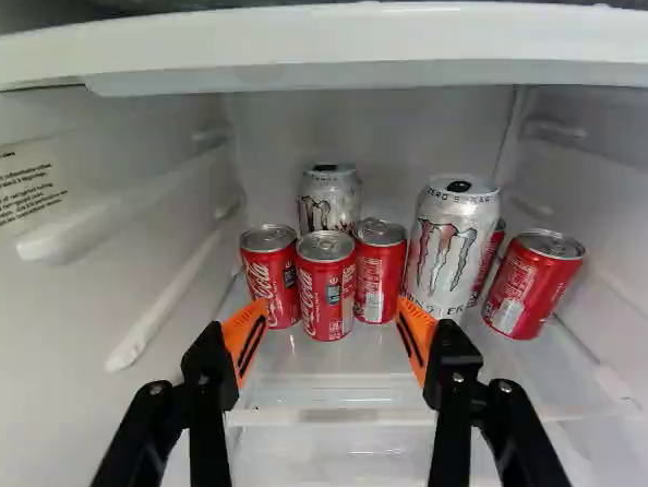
**Question:** Estimate the camera's range to the spot at pixel <615, 396>.
**Answer:** approximately 19.7 centimetres

**Question:** Is it the spot at pixel <237, 50> or the spot at pixel <143, 323> that's farther from the camera?
**Answer:** the spot at pixel <143, 323>

**Question:** Judge whether the spot at pixel <254, 246> lies more than 30 centimetres away from the camera. True or false?
**Answer:** false

**Question:** Order the spot at pixel <374, 256> and the spot at pixel <94, 164> by distance to the camera: which is closest?
**Answer:** the spot at pixel <94, 164>

